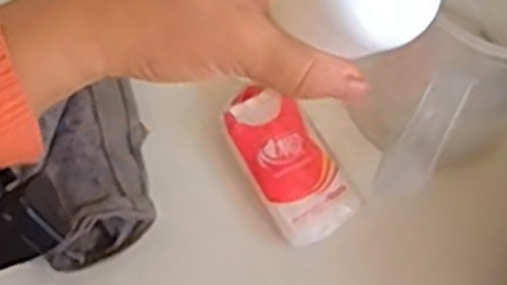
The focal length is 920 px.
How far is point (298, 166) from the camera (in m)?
0.562
